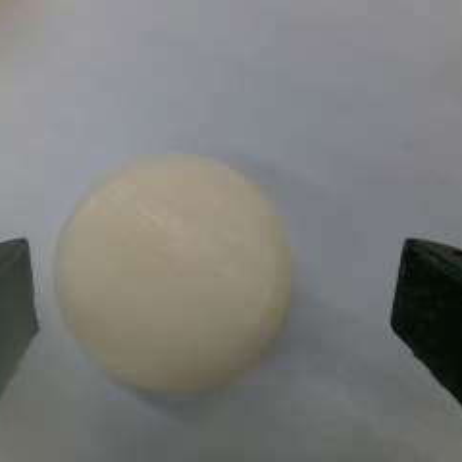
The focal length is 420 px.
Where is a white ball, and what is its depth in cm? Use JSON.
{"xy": [174, 264], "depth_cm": 11.0}
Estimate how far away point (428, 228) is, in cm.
14.0
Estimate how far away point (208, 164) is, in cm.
11.9
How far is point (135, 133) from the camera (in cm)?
16.2
